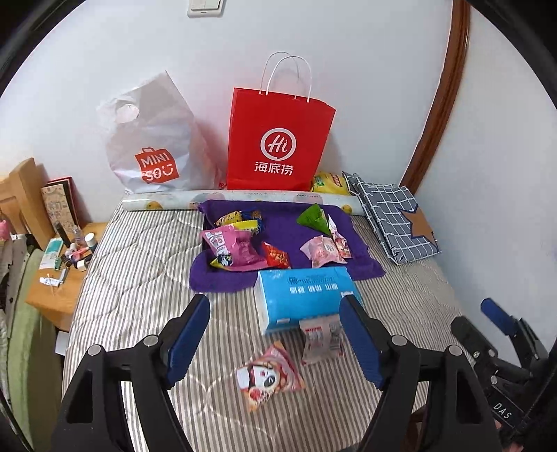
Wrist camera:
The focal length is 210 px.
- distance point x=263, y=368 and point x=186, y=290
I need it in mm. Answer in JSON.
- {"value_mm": 186}
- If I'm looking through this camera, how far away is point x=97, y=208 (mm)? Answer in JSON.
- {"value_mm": 576}
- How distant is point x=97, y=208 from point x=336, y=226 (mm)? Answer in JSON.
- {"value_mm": 806}
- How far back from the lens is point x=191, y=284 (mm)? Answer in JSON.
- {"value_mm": 329}
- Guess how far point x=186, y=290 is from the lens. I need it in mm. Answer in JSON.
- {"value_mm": 332}
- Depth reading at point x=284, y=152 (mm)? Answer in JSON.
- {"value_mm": 482}
